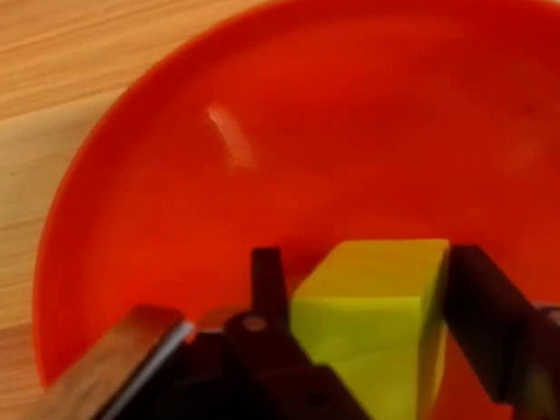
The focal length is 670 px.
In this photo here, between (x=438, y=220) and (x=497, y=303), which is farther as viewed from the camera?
(x=438, y=220)

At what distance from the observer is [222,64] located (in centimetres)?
17.2

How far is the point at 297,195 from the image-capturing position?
183mm

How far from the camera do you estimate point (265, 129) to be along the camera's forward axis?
17.8 centimetres

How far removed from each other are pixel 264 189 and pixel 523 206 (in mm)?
68

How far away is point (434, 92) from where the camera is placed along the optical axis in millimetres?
171

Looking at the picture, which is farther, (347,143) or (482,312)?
(347,143)

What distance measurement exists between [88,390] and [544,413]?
2.76 inches

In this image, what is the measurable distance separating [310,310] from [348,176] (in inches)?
2.14

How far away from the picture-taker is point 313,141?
0.178 meters

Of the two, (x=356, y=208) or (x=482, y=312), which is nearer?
(x=482, y=312)

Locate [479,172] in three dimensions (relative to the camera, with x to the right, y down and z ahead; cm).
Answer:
(5.2, -1.0, 17.5)

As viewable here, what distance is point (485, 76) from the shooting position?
0.550ft

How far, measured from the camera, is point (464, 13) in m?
0.160

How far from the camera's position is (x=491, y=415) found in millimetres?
192

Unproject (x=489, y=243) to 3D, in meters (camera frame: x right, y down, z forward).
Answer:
(0.056, 0.009, 0.181)

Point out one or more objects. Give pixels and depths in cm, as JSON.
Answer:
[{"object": "small yellow block", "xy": [366, 342], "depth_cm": 13.7}, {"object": "round red-orange plate", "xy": [406, 97], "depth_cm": 17.2}]

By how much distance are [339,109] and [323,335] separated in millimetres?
65
